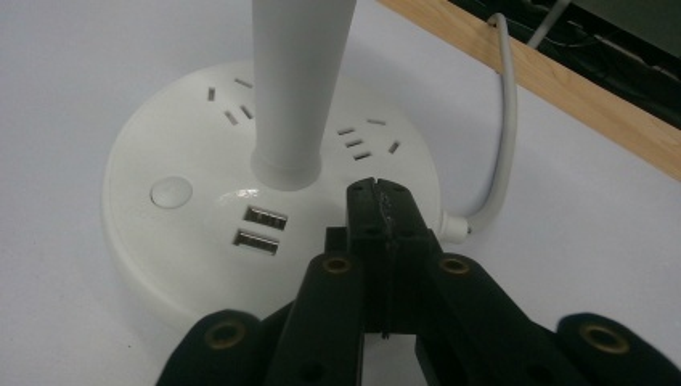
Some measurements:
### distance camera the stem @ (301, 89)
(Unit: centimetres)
Approximately 7.0 centimetres

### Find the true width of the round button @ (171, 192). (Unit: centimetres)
Approximately 1.2 centimetres

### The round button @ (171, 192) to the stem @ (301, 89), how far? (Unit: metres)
Approximately 0.062 metres

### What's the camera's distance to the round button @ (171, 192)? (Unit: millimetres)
Approximately 107 millimetres

